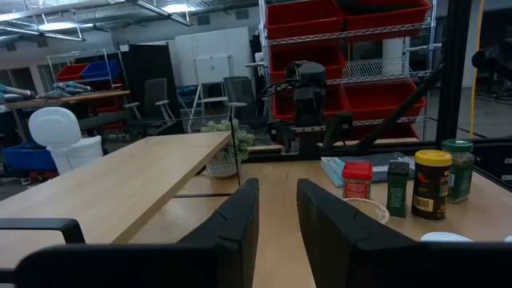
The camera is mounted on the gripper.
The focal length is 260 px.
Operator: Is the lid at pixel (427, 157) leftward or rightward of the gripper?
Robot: right
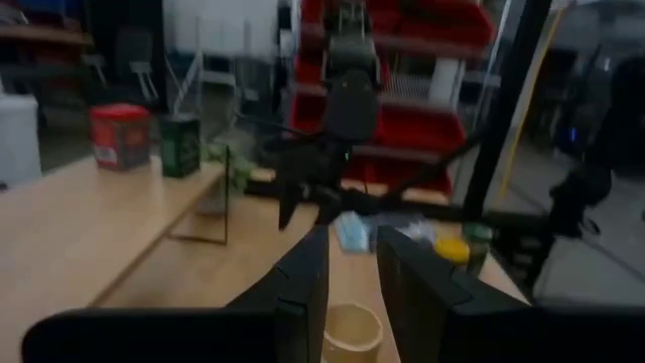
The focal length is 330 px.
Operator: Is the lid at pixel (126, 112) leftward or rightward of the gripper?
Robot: left
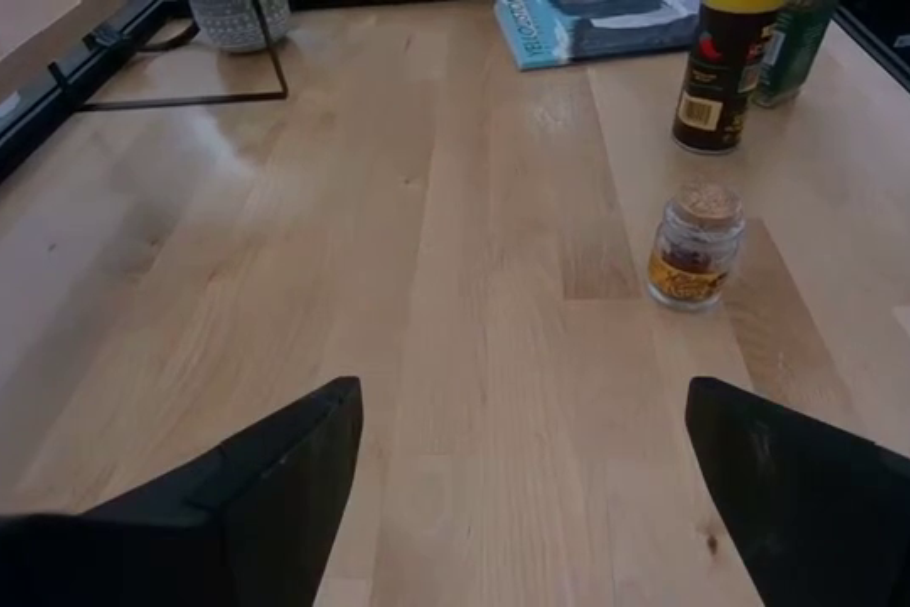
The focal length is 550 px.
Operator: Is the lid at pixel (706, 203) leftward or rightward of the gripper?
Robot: right
